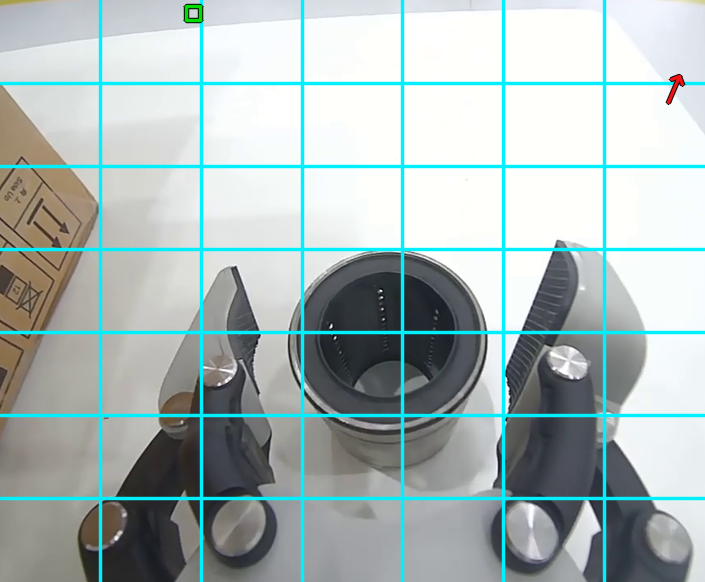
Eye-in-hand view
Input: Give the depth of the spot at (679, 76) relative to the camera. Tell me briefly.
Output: Close to 3.8 ft.
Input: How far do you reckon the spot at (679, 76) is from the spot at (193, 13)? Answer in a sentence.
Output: My estimate is 6.9 ft.
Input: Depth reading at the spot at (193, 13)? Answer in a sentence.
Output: The depth is 5.8 ft.
